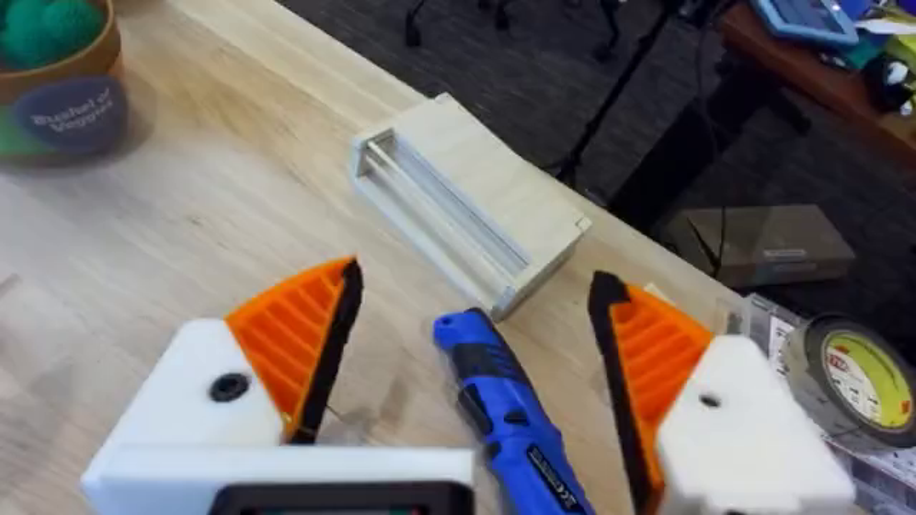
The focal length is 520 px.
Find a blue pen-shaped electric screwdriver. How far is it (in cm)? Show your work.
Position in the image: (504, 412)
Endpoints: (477, 433), (540, 405)
Size in the image = sqrt((540 - 477)^2 + (433 - 405)^2) = 69 px
Physical size: about 4.7 cm
Depth = focal length * physical size / size in the image = 520 * 4.7 / 69 = 35.4 cm
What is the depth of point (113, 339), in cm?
34.2
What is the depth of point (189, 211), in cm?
40.8
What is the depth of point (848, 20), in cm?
116.5
